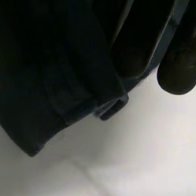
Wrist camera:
Q: Camera distance of pixel 72,150? [millimeters] Answer in a sentence.
A: Pixel 72,150 sits about 149 millimetres away.
Q: Tell me the distance between pixel 160,120 and pixel 152,158. [millimeters] Tell me briefly.
A: Somewhere around 31 millimetres.
Q: What's the distance from my viewpoint to pixel 152,158? [millimeters] Tell me briefly.
A: About 182 millimetres from the camera.
Q: Pixel 160,120 is it farther from camera than pixel 18,157? Return a boolean.
A: true
Q: At what distance from the camera does pixel 159,153 appear? [millimeters] Tell me briefly.
A: About 189 millimetres from the camera.
Q: distance from camera to pixel 122,131? [millimeters] Tell me briefly.
A: 177 millimetres or so.
Q: Could you check if pixel 140,142 is closer to the camera than 100 millimetres? Return a boolean.
A: false
